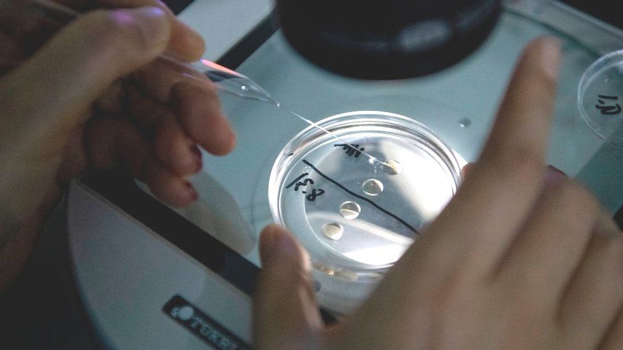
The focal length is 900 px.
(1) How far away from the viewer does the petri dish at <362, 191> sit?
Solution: About 28.1 cm from the camera.
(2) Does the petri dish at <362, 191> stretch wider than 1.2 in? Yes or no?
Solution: yes
